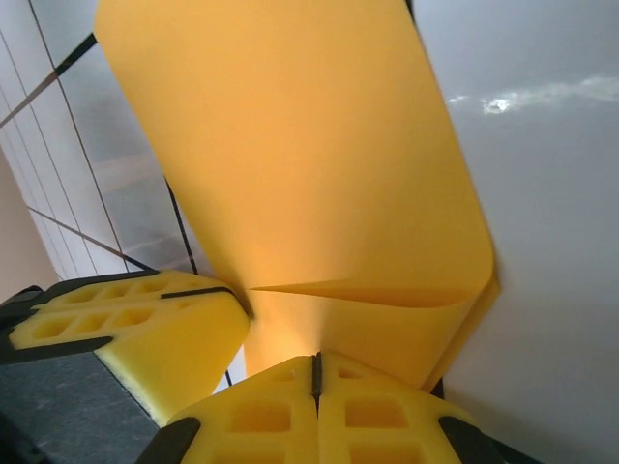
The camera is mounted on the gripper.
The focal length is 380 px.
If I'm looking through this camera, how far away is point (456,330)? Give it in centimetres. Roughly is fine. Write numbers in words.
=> Seven centimetres.
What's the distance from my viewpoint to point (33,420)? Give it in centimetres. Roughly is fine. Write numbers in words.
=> Ten centimetres.
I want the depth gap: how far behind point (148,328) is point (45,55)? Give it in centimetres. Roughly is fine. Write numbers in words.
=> Nine centimetres.
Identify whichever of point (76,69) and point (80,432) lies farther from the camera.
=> Point (76,69).
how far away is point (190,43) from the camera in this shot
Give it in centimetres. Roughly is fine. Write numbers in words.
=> Nine centimetres.
